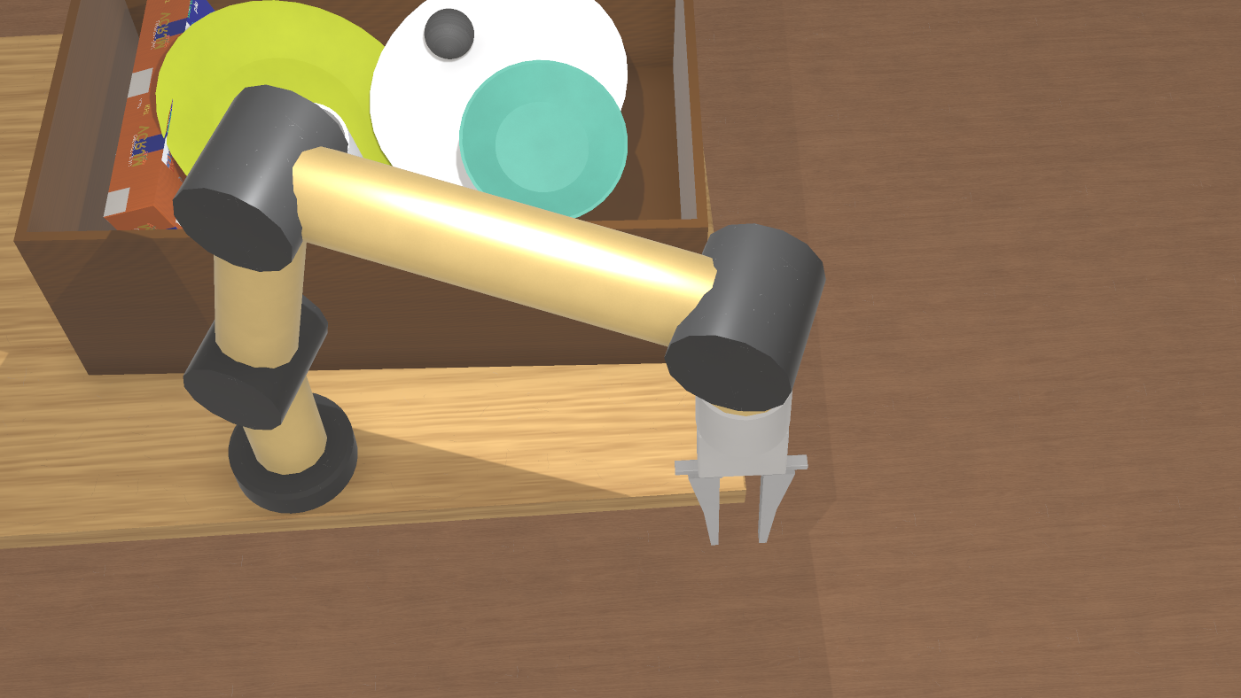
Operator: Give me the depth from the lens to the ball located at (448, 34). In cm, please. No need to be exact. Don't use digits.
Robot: one hundred forty-nine centimetres
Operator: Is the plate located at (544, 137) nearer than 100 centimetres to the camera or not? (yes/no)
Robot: no
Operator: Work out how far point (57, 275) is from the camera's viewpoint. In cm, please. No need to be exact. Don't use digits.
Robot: one hundred thirty-seven centimetres
